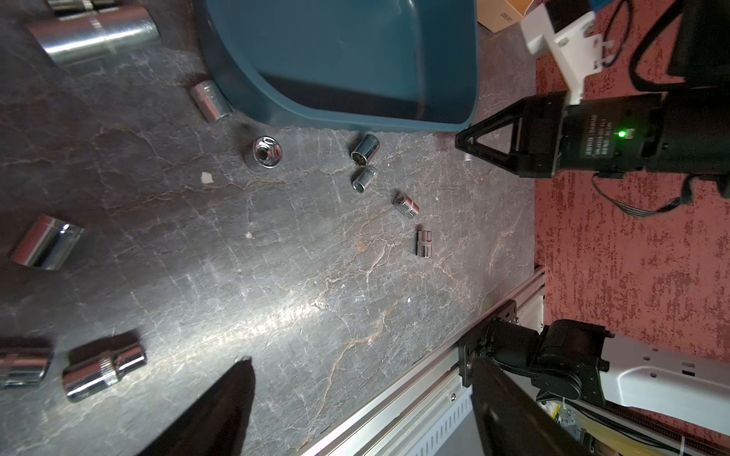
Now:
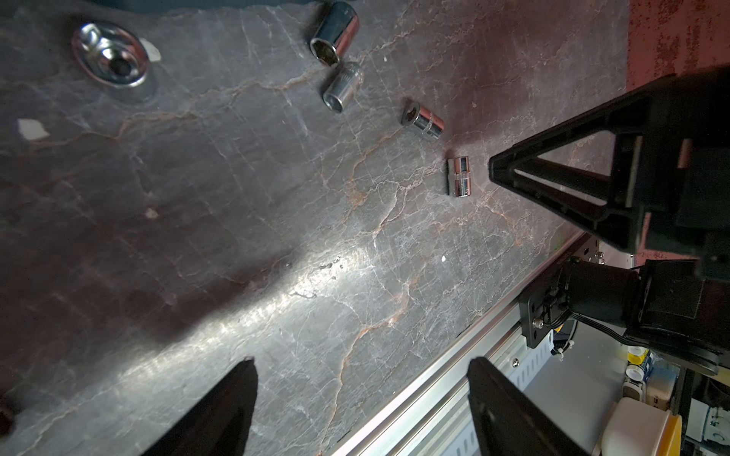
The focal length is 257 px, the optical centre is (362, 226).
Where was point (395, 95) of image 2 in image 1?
[391, 186]
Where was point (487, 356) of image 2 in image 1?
[432, 386]
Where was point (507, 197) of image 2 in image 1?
[453, 263]
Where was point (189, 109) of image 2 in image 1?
[282, 178]
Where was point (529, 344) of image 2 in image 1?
[464, 383]
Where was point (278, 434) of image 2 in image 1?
[283, 414]
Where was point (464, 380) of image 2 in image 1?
[415, 404]
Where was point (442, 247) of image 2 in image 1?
[409, 291]
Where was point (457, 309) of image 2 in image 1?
[414, 342]
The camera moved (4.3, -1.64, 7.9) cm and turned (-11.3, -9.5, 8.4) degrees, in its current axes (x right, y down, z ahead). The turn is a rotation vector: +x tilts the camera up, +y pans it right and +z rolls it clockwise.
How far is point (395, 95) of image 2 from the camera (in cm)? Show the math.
In image 1: (391, 186)
Lens distortion: small, but non-square pixels can throw off triangulation
Depth ≈ 17.6 cm
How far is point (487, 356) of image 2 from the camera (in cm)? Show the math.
In image 1: (432, 386)
Lens distortion: small, but non-square pixels can throw off triangulation
Depth ≈ 26.8 cm
